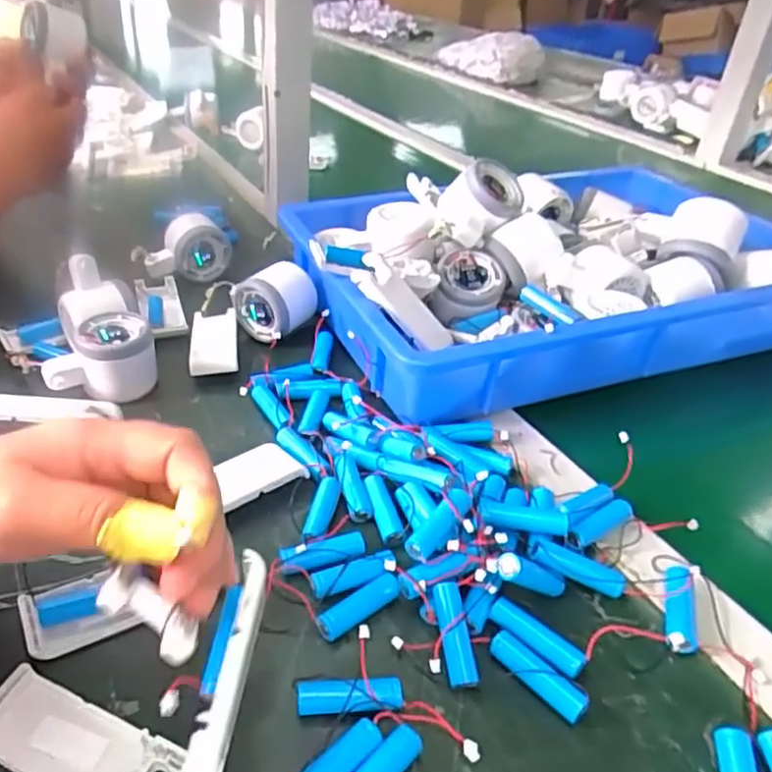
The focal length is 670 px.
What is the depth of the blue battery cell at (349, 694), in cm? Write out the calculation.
Edges: (295, 700), (402, 692)
Physical span ≈ 5.2 cm
Span in the image = √((402 − 295)² + (700 − 692)²) = 107 px
Distance = focal length × physical span ÷ span in the image = 670 × 5.2 ÷ 107 = 32.6 cm
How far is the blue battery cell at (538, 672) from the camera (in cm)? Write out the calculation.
Edges: (492, 636), (584, 713)
Physical span ≈ 5.9 cm
Span in the image = √((584 − 492)² + (713 − 636)²) = 120 px
Distance = focal length × physical span ÷ span in the image = 670 × 5.9 ÷ 120 = 32.9 cm
